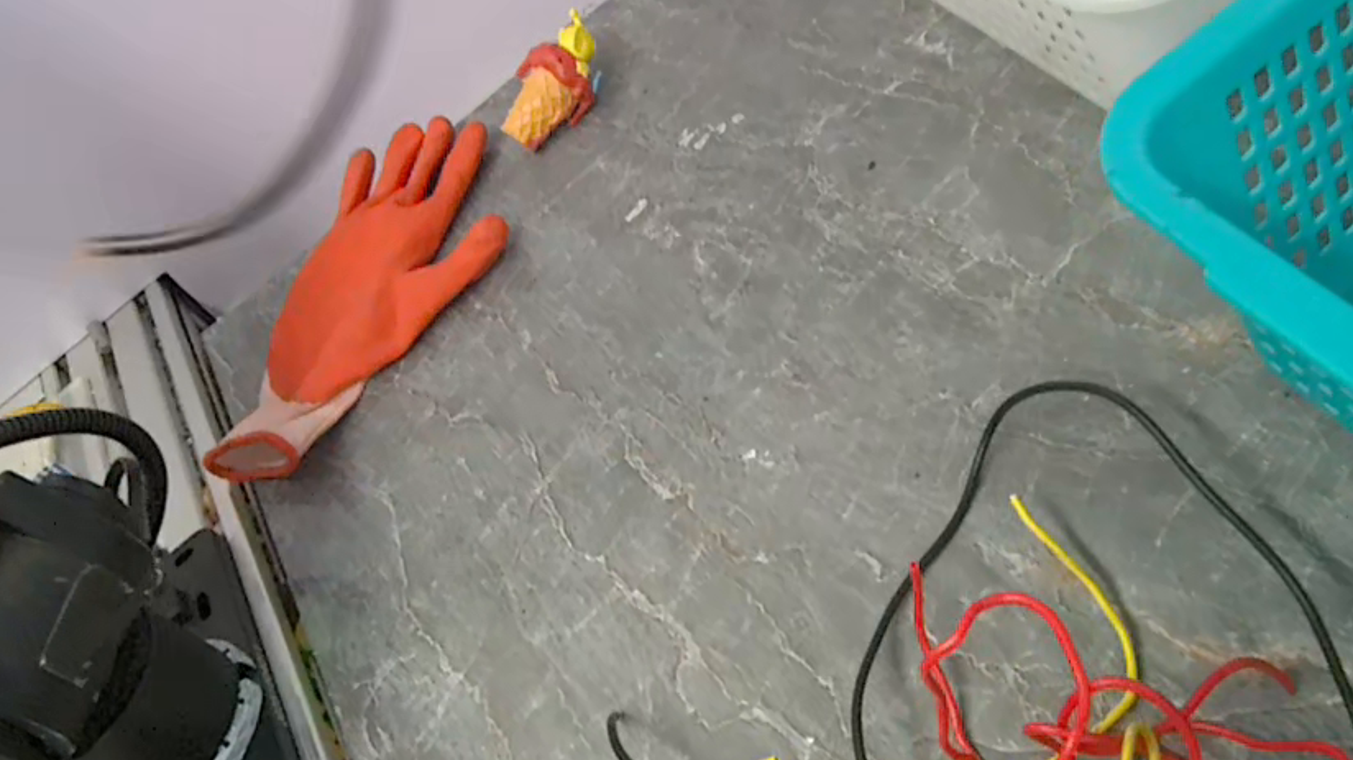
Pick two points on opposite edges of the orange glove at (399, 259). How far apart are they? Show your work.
True size ≈ 19.7 cm
Edges: (309, 447), (462, 131)
Size in the image = √((462 − 309)² + (447 − 131)²) = 351 px
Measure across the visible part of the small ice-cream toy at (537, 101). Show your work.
True size ≈ 6.7 cm
Edges: (506, 133), (595, 44)
Size in the image = √((595 − 506)² + (133 − 44)²) = 126 px
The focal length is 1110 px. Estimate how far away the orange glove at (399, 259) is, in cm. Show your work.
Depth = focal length × true size ÷ size in the image = 1110 × 19.7 ÷ 351 = 62.3 cm
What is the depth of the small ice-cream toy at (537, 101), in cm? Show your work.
Depth = focal length × true size ÷ size in the image = 1110 × 6.7 ÷ 126 = 59.0 cm
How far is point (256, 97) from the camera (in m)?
0.660
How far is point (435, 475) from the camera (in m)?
0.506
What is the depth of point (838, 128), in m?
0.530
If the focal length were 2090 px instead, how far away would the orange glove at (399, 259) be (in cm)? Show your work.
Depth = focal length × true size ÷ size in the image = 2090 × 19.7 ÷ 351 = 117.3 cm
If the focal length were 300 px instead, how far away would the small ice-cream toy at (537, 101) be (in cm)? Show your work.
Depth = focal length × true size ÷ size in the image = 300 × 6.7 ÷ 126 = 16.0 cm
